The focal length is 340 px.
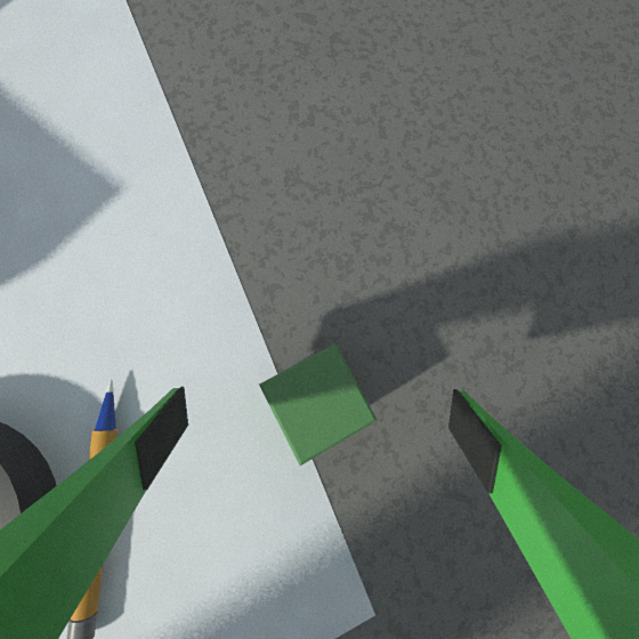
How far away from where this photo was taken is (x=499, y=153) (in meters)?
0.223

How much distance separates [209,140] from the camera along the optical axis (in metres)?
0.203

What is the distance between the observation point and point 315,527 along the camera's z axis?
172 mm

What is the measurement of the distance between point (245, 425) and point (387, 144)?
0.187 meters

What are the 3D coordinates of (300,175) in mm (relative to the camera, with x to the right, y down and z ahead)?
(-11, -87, 205)

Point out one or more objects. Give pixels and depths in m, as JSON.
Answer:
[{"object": "block", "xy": [317, 403], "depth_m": 0.146}]

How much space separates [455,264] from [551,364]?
81 millimetres

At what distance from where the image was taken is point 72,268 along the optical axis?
0.182 meters

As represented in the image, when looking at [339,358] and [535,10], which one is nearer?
[339,358]

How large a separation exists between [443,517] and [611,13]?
0.372 metres

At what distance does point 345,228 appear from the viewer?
202 millimetres

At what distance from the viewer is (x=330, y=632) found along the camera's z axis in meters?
0.165

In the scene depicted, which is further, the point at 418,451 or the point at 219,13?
the point at 219,13

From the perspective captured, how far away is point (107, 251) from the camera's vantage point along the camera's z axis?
7.29 inches

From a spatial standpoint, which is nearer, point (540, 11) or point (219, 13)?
point (219, 13)

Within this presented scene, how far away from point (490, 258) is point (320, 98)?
0.478ft

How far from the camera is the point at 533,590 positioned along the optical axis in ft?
0.586

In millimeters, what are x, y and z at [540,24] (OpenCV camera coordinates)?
(158, -211, 245)
